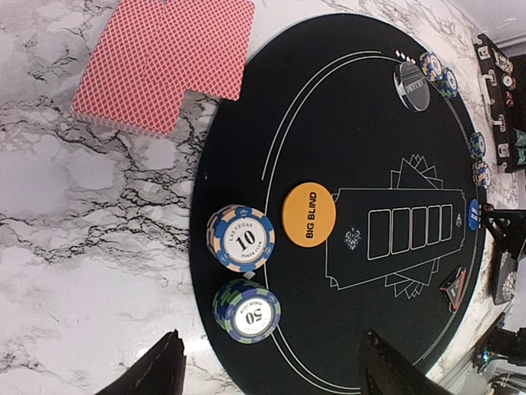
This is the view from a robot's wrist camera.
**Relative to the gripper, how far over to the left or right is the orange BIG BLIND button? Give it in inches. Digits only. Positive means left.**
-1.2

